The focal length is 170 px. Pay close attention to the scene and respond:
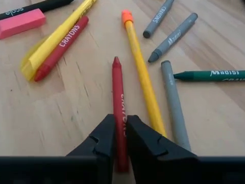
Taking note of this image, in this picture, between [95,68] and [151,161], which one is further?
[95,68]

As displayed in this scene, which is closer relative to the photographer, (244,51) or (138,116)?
(138,116)

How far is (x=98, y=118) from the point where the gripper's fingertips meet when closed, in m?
0.017

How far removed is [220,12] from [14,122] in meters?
0.232

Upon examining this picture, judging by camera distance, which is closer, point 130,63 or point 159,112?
point 159,112

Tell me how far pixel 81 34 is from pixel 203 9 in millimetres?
144

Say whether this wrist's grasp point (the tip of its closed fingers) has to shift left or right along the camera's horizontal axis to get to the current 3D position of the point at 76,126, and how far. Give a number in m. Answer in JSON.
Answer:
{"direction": "left", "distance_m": 0.030}

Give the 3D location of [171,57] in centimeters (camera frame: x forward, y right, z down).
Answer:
(15.1, 4.2, -3.1)

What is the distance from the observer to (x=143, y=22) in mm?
177

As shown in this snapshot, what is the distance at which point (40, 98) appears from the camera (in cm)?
11.6

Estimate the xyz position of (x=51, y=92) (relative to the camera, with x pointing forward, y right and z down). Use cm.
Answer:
(11.9, -5.3, 0.1)

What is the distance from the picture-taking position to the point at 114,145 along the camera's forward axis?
93 millimetres

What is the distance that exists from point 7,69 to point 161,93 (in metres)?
0.125

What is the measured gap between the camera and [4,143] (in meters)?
0.096

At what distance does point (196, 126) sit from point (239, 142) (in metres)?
0.027

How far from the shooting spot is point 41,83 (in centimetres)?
12.3

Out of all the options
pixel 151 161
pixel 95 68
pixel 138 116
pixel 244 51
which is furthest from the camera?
pixel 244 51

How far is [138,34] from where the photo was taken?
0.539 ft

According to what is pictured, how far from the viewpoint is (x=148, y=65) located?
0.143 meters

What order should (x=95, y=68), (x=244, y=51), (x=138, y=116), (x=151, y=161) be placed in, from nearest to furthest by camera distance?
(x=151, y=161) → (x=138, y=116) → (x=95, y=68) → (x=244, y=51)

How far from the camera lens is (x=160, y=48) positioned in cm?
14.7

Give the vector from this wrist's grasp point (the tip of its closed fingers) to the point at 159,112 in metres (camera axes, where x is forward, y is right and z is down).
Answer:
(0.004, 0.024, -0.006)

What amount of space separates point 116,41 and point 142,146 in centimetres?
11.0

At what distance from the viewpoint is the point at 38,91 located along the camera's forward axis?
119 millimetres

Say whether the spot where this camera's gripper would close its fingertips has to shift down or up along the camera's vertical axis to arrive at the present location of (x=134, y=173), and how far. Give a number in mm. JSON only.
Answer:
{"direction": "down", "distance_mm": 24}

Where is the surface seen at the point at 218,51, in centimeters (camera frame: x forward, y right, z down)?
(16.0, 8.7, -3.7)

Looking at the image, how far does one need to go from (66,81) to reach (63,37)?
0.045 m
